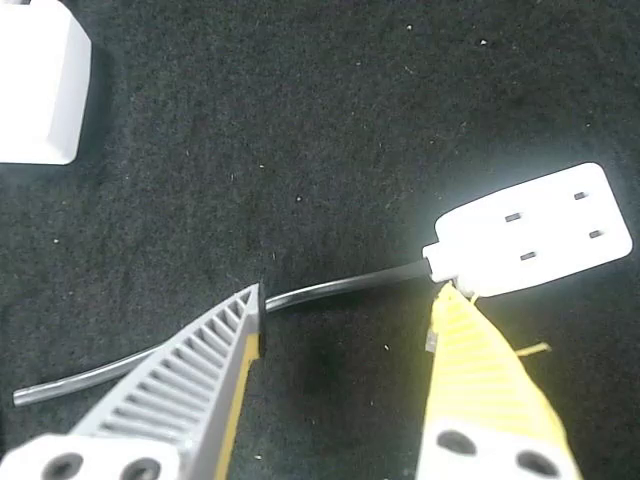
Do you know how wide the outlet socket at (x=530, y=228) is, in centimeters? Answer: ~3.0cm
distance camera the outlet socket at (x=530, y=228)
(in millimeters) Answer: ~135mm
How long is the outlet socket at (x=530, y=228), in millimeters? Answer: ~58mm
